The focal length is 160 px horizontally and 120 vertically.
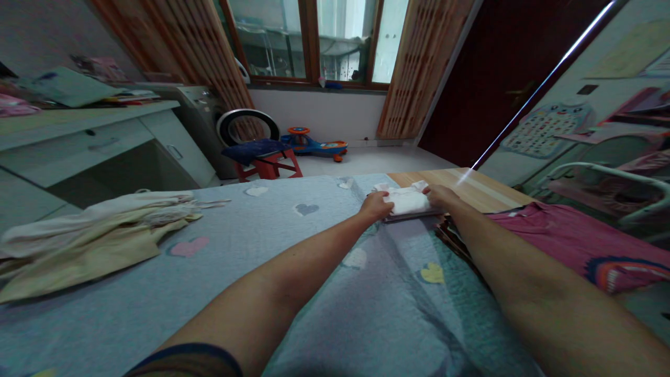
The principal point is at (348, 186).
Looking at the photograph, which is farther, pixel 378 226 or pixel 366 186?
pixel 366 186

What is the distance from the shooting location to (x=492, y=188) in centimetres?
63.5

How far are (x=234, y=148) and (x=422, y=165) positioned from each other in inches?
71.21

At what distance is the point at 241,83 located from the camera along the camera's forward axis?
1402mm

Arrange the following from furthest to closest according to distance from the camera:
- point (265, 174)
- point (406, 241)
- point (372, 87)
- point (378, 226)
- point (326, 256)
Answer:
point (372, 87) > point (265, 174) > point (378, 226) > point (406, 241) > point (326, 256)

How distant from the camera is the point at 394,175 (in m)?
0.68

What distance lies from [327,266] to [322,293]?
13.8 centimetres

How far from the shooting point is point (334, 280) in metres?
0.33

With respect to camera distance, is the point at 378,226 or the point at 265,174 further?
the point at 265,174

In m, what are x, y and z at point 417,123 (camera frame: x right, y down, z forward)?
(0.974, -1.176, 2.301)

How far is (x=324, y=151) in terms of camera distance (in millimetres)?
1985

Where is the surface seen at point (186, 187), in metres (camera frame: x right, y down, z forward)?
(-1.024, 0.010, 1.021)

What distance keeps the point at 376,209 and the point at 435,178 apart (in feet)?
1.55

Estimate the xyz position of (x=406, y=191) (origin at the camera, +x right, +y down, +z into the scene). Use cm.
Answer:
(18.2, 2.2, 51.1)

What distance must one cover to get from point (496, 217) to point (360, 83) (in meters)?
2.29

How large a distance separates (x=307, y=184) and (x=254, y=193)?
18.8cm

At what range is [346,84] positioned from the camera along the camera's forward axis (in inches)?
74.74

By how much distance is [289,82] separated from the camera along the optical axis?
169.4 cm

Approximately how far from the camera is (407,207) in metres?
0.42

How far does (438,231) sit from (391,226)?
119mm

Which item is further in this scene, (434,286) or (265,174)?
(265,174)

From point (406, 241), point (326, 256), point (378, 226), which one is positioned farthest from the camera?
point (378, 226)

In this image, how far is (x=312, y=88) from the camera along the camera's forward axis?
5.796ft
